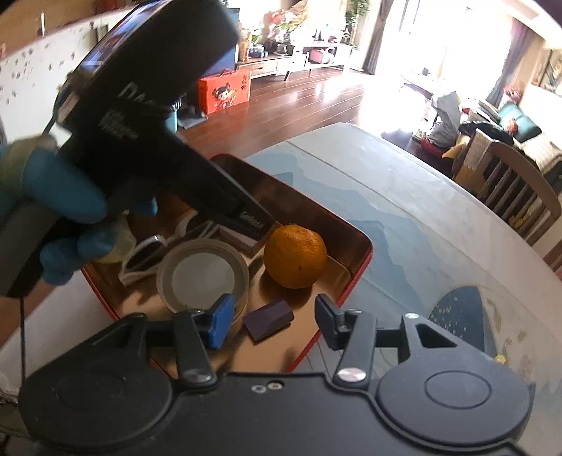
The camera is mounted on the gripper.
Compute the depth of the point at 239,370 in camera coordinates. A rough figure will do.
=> 7 in
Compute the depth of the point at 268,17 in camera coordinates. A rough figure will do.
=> 83 in
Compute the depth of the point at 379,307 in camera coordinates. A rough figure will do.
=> 10 in
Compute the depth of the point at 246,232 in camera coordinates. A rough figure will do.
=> 5 in
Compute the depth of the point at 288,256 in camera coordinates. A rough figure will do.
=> 8 in
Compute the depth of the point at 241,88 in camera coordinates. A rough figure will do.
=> 78 in
